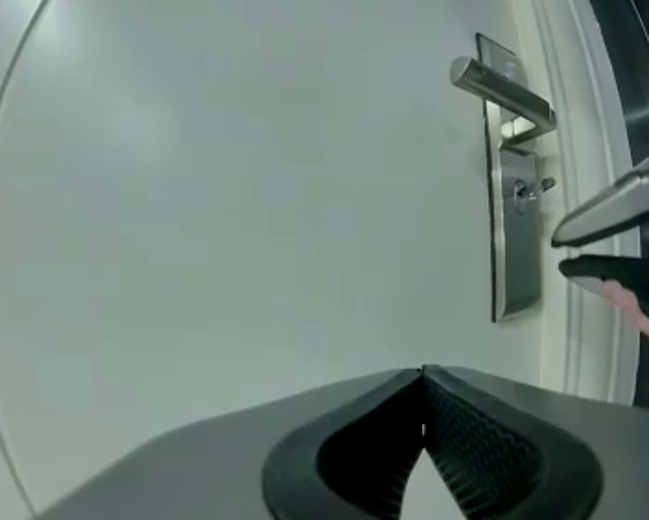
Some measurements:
Operator: Check if the spot at pixel (474, 196) is closer to camera than the spot at pixel (270, 98).
[A] Yes [B] No
Robot: B
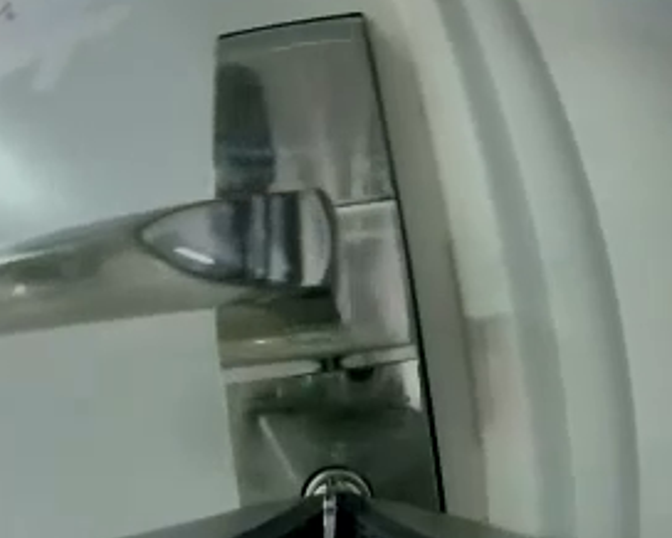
Operator: Check if the spot at pixel (268, 312) is closer to camera than the spot at pixel (144, 141).
[A] No [B] Yes
Robot: B
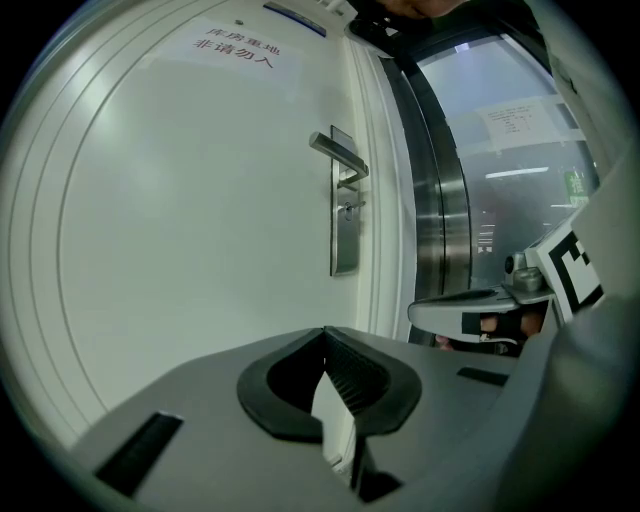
Operator: Check if the spot at pixel (220, 297) is closer to camera than the spot at pixel (447, 182).
[A] No [B] Yes
Robot: B
